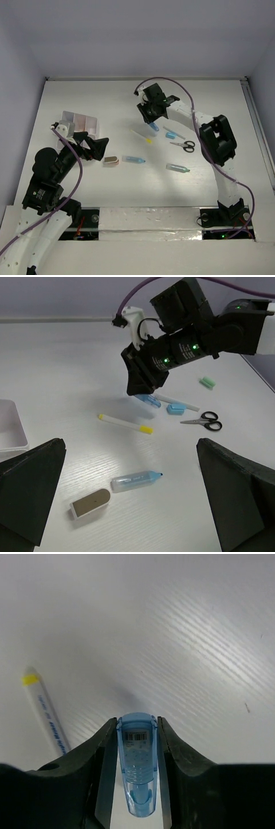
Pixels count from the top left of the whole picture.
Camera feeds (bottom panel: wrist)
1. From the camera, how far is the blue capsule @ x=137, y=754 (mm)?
142mm
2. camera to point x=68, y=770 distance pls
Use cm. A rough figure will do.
7cm
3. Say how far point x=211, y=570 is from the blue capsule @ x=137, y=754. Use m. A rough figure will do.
0.14m
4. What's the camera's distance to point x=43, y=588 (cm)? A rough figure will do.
16cm
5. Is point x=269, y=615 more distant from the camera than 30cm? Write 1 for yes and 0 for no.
0
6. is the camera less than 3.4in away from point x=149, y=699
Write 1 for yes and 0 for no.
0
